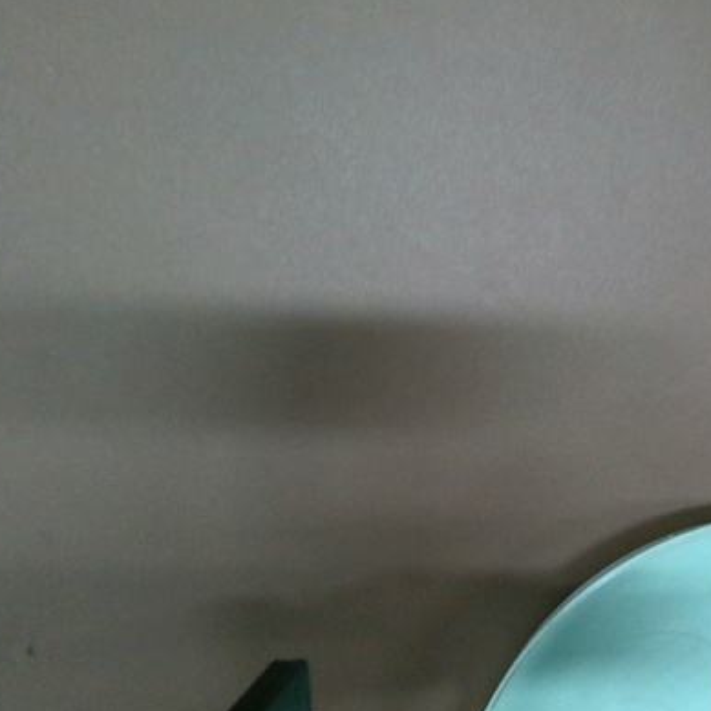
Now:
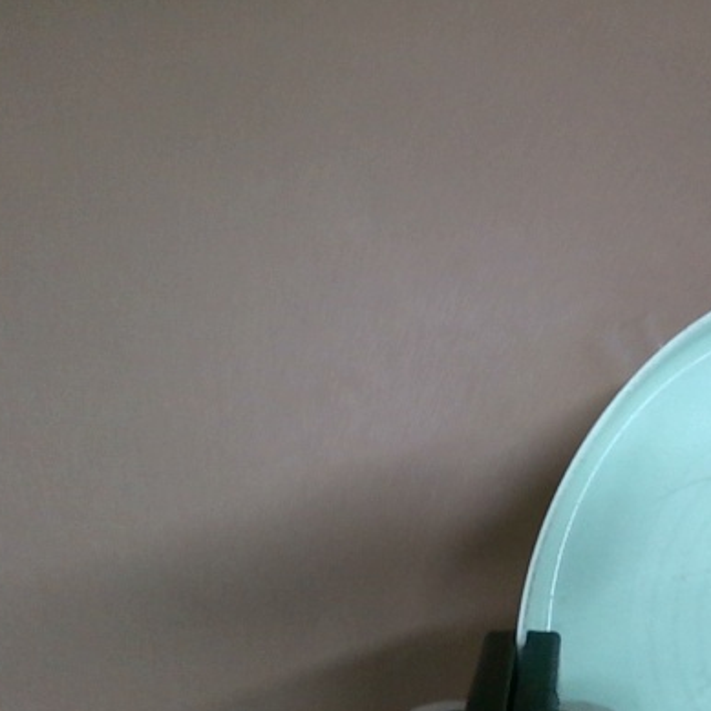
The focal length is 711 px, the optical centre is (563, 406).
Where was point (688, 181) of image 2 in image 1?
out of view
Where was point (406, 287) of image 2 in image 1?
[651, 135]
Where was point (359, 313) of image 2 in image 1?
[589, 144]
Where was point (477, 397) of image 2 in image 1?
[679, 292]
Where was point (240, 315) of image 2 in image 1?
[456, 93]
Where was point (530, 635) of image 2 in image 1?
on the gripper
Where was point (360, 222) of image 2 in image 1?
[630, 33]
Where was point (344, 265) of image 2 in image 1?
[593, 80]
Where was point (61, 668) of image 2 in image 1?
[138, 423]
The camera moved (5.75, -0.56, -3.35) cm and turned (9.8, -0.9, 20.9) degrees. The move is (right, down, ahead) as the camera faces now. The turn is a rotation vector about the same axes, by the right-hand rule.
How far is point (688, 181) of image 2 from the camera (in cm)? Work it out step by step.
In image 1: out of view, so can't triangulate
Depth by eye: about 25.9 cm
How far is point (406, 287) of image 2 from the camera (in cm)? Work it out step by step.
In image 1: (651, 135)
Lens distortion: small
Without the rotation = (651, 135) rotated by (-9.8, 0.9, -20.9) degrees = (581, 250)
Parallax in x = 581 - 406 = 175 px
Pixels from centre = 581 - 563 = 18 px
Depth = (focal length * move right - pixels from centre * move ahead) / parallax = (711 * 5.75 - 18 * (-3.35)) / 175 = (4088.25 - (-60.3)) / 175 = 4148.55 / 175 = 23.7 cm
